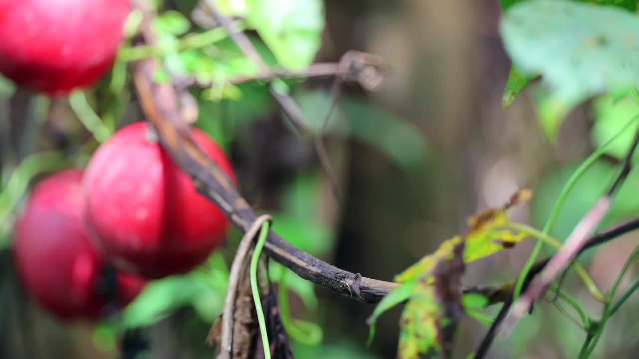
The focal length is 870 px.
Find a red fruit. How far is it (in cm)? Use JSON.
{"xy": [152, 205], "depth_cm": 35.1}
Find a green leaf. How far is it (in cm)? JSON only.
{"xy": [474, 240], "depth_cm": 23.4}
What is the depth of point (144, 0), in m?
0.400
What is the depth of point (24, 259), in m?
0.438
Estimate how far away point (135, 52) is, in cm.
39.4
